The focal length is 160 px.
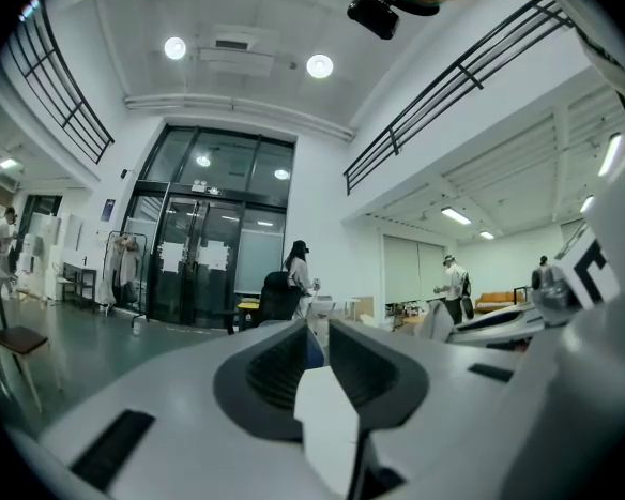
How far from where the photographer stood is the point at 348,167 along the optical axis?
343.8 centimetres

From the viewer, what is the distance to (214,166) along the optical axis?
300.2cm

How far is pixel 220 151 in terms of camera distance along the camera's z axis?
3.082 meters

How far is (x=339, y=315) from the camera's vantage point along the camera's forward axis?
9.565 ft

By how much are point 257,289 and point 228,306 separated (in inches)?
24.99

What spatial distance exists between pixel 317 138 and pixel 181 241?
3.922 metres

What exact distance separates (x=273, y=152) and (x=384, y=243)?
3595 millimetres

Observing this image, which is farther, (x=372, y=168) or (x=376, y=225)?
(x=376, y=225)

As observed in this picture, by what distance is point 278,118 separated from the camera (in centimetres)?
309.8

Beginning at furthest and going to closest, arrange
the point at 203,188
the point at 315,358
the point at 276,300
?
1. the point at 203,188
2. the point at 276,300
3. the point at 315,358

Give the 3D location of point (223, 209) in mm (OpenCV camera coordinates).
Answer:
(-1811, -806, 2968)

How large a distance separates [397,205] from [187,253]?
425.7 centimetres

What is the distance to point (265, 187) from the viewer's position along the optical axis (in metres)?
3.302

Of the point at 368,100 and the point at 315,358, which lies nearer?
the point at 315,358

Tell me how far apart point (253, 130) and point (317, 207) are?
8.232ft

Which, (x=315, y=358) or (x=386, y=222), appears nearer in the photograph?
(x=315, y=358)

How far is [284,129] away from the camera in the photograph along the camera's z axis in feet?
10.769

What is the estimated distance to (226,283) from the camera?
2.824m

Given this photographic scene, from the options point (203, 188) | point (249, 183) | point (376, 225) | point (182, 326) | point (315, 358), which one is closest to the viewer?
point (315, 358)

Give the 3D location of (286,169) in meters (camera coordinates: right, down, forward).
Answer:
(-0.635, -1.904, 3.538)

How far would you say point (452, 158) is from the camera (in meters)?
1.270

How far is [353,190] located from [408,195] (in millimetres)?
1151

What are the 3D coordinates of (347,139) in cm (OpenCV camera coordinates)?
(91.9, -296.1, 371.1)
